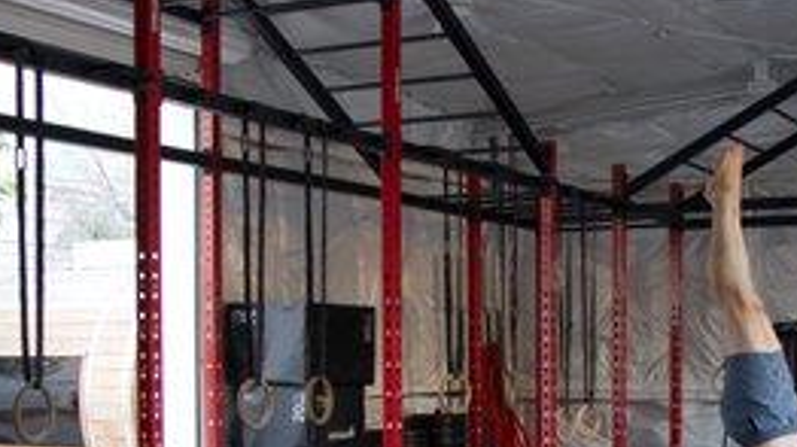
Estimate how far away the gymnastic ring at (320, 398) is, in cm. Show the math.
Edge pixels: (320, 375), (320, 427)
True size ~ 23.1 cm
Size in the image = 427 - 375 = 52 px
Focal length ~ 1410 px
Depth = focal length * true size / size in the image = 1410 * 23.1 / 52 = 626.4 cm
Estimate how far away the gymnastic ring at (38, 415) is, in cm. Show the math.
Edge pixels: (36, 381), (36, 444)
True size ~ 22.7 cm
Size in the image = 444 - 381 = 63 px
Depth = focal length * true size / size in the image = 1410 * 22.7 / 63 = 508.0 cm
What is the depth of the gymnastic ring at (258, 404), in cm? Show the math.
Edge pixels: (255, 377), (255, 431)
True size ~ 22.4 cm
Size in the image = 431 - 377 = 54 px
Depth = focal length * true size / size in the image = 1410 * 22.4 / 54 = 584.9 cm
